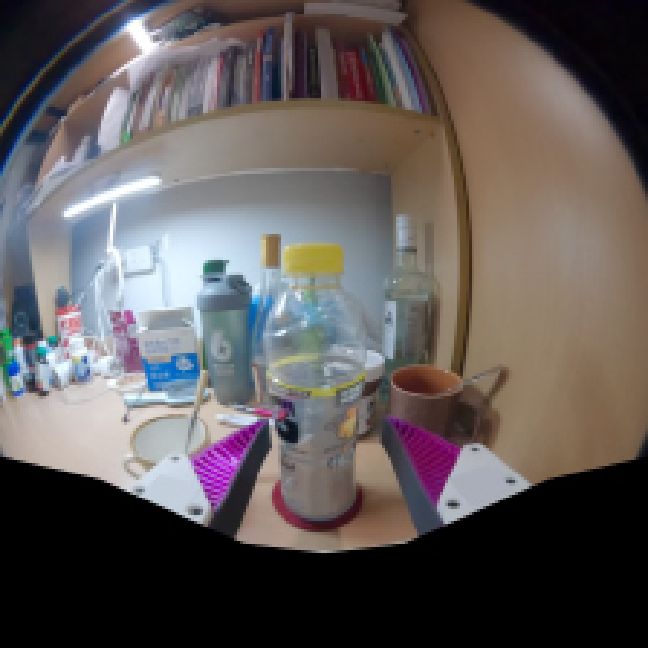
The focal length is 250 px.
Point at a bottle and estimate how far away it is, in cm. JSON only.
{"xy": [313, 339], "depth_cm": 14.9}
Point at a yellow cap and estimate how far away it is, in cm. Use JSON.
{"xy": [308, 258], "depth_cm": 15.3}
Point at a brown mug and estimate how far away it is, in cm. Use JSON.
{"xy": [418, 400], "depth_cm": 26.1}
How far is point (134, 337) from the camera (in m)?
0.469
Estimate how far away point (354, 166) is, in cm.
48.6
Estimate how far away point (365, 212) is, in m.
0.679
